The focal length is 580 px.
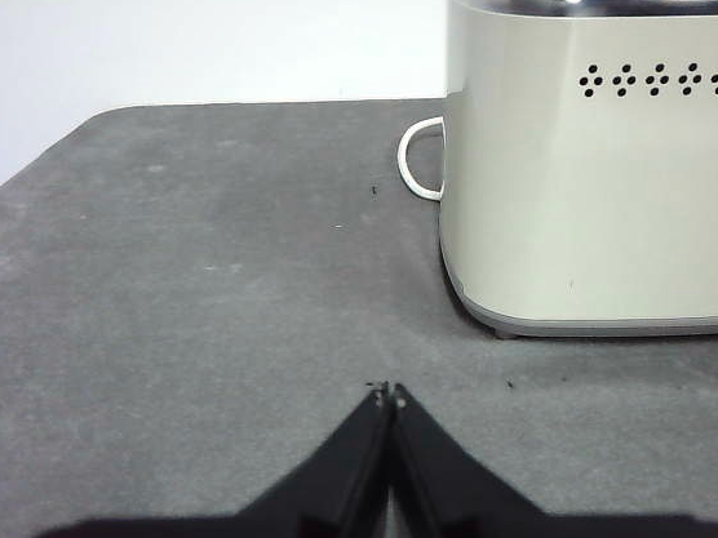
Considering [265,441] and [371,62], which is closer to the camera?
[265,441]

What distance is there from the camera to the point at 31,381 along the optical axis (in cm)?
32.4

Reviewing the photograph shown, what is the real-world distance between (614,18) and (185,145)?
49.8 centimetres

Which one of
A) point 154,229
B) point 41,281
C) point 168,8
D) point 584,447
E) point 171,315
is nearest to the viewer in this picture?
point 584,447

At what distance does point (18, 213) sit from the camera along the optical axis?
1.670ft

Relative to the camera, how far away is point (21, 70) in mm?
735

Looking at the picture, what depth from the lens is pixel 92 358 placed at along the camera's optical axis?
339 millimetres

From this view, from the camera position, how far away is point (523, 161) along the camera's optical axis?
0.852 feet

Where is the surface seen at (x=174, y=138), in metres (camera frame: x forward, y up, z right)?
(0.653, 0.141, -0.199)

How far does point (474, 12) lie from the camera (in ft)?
0.829

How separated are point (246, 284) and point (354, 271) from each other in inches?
2.88

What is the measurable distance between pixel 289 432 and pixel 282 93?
568mm

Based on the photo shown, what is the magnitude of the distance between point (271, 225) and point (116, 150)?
262 millimetres

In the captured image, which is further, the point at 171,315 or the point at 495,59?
the point at 171,315

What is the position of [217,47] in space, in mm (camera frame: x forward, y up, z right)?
(728, 268, -170)

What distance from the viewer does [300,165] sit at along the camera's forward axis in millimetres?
574

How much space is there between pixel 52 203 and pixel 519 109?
0.428 metres

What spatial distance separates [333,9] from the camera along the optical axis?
70.9cm

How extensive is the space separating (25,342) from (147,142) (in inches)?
13.60

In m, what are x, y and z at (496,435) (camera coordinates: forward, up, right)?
(0.270, -0.078, 0.064)

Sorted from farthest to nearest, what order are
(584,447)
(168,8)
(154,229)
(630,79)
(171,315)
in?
(168,8) > (154,229) > (171,315) > (584,447) > (630,79)

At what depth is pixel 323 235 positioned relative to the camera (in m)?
0.449
